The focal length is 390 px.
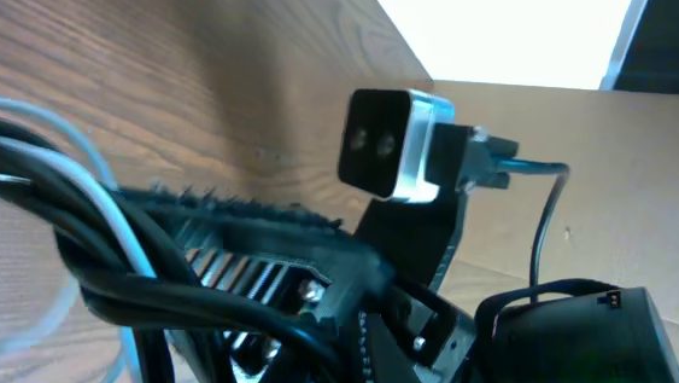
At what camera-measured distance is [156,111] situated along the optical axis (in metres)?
0.361

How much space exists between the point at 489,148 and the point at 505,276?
77.4 centimetres

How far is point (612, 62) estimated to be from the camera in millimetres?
696

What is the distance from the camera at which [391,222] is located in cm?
16.4

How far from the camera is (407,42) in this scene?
0.799 metres

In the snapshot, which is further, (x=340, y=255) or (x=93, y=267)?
(x=340, y=255)

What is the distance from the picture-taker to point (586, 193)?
776 millimetres

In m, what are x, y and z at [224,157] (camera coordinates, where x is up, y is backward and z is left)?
(0.038, -0.445, 0.130)

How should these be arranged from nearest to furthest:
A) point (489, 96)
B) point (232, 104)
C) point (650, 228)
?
point (232, 104) → point (650, 228) → point (489, 96)

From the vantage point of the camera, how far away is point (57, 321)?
32.5 centimetres

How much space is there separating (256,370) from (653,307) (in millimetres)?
147

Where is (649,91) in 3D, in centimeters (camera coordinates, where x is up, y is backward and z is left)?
(19.3, -74.7, -59.8)

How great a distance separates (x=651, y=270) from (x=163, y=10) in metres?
0.870

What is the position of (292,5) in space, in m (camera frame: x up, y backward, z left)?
(0.230, -0.487, 0.058)

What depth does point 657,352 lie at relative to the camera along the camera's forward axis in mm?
129

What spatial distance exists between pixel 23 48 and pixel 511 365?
35.0cm

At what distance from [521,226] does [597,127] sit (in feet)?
0.811

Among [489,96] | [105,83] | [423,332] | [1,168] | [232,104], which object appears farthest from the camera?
[489,96]

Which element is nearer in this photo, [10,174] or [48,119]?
[10,174]

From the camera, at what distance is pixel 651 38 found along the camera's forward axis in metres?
0.704

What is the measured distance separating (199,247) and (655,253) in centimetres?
87.1

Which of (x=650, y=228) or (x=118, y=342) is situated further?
(x=650, y=228)

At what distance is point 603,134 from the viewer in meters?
0.775
